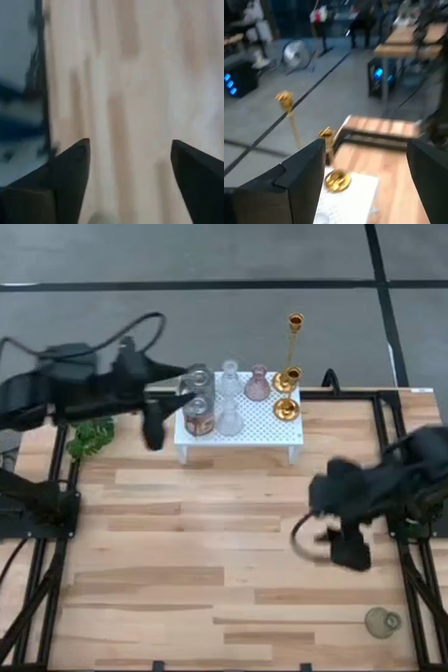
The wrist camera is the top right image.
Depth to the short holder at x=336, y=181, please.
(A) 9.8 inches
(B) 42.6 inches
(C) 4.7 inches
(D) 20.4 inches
D
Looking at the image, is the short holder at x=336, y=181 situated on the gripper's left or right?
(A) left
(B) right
A
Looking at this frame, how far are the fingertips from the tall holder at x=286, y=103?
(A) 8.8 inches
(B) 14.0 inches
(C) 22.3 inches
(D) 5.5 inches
B
